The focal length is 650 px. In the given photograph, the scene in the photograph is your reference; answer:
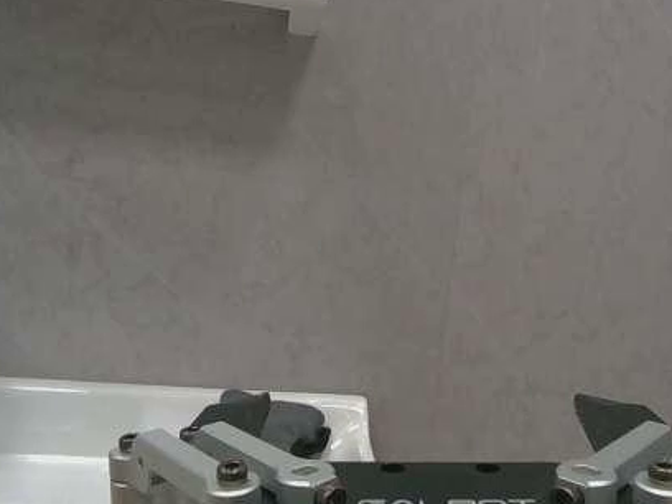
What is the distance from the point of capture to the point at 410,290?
70.2 cm

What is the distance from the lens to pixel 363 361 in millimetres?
707

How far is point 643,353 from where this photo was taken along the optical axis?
2.420ft

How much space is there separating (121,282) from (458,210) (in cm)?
35.8

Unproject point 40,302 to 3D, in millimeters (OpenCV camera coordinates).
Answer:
(-290, 50, 661)

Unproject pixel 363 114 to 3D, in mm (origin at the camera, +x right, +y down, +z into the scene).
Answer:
(29, -143, 669)

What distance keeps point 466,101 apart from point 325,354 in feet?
1.02

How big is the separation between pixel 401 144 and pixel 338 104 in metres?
0.08

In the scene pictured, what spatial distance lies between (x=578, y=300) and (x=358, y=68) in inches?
14.14

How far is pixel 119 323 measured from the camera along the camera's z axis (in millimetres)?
674

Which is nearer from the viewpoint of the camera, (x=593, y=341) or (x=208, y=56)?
(x=208, y=56)

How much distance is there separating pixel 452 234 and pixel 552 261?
12.3cm

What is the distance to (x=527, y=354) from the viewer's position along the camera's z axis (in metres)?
0.72

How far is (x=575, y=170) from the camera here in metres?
0.70

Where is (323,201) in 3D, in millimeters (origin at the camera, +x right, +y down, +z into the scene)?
(-12, -53, 679)

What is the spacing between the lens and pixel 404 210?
0.69 m

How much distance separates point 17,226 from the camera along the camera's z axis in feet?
2.12

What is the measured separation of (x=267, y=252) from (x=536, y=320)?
311 mm

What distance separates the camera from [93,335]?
0.67 metres
